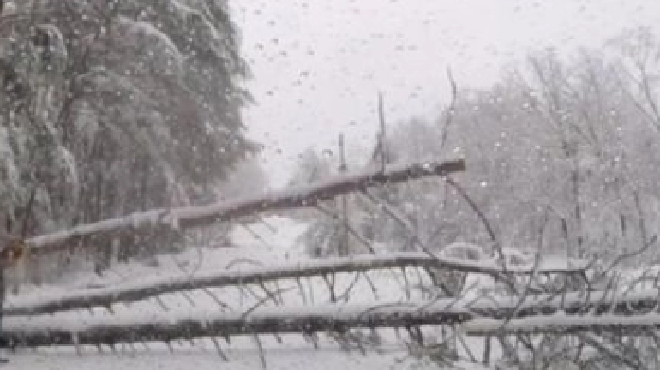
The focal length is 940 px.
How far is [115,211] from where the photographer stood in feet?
36.3

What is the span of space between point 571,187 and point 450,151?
11.8 feet

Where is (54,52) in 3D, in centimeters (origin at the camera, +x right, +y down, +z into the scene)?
(-340, -164, 1139)

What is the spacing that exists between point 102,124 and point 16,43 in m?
1.95

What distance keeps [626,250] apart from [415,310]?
1993mm

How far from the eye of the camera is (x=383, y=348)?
29.0 feet

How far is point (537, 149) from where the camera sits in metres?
12.2

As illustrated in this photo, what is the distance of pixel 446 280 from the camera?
8.65 metres

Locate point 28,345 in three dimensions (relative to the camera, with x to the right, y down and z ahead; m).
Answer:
(-2.98, 1.59, 9.05)

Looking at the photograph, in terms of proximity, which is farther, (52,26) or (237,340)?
(52,26)

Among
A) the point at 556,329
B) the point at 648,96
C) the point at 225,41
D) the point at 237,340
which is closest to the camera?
the point at 556,329

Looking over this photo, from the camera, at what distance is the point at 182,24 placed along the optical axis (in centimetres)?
1075

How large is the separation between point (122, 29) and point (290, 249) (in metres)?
3.78

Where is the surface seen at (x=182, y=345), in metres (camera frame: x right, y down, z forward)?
(-1.46, 1.59, 9.20)

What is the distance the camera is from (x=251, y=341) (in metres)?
9.10

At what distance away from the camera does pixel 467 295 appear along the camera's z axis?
27.0 ft

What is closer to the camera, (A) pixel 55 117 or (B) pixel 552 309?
(B) pixel 552 309

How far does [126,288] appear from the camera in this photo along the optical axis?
9.04 metres

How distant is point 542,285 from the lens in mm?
8209

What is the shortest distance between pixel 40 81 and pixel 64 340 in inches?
151

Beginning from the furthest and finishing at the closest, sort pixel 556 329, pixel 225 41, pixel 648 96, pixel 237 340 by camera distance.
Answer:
pixel 648 96 > pixel 225 41 > pixel 237 340 > pixel 556 329

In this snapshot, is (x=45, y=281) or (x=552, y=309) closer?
(x=552, y=309)

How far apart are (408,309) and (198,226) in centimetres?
224
